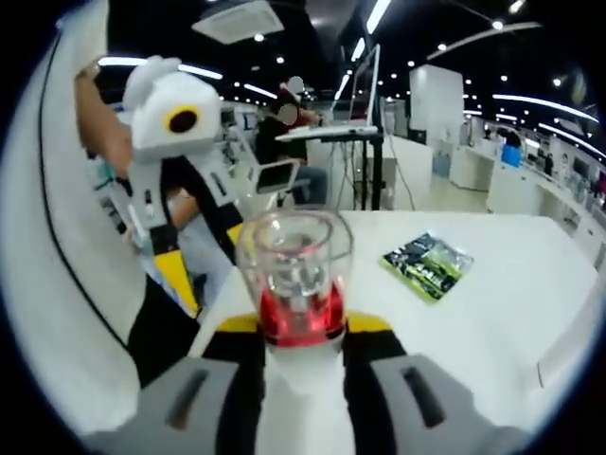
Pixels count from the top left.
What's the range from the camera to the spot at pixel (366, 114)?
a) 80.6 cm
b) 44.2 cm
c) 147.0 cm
b)
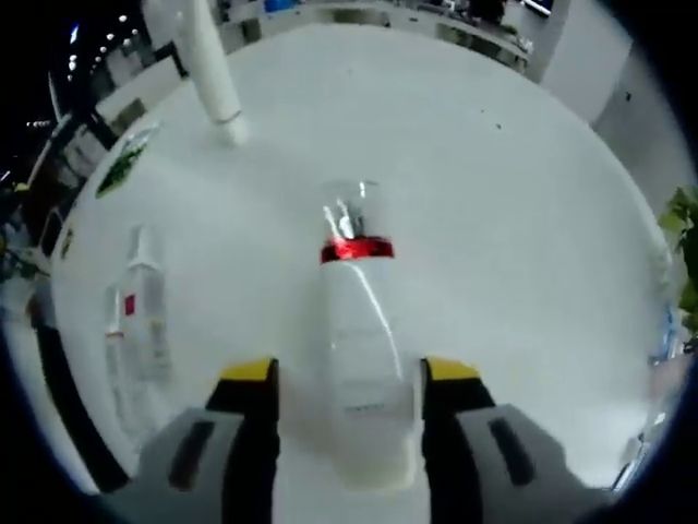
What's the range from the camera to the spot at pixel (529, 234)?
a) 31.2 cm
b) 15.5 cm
b)
